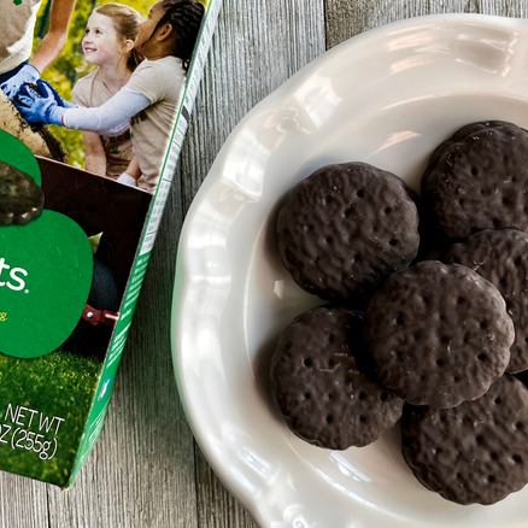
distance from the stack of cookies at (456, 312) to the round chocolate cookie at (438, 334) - 0.3 inches
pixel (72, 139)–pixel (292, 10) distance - 3.8 inches
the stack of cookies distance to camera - 9.0 inches
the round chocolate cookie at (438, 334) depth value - 9.1 inches
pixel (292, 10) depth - 10.8 inches
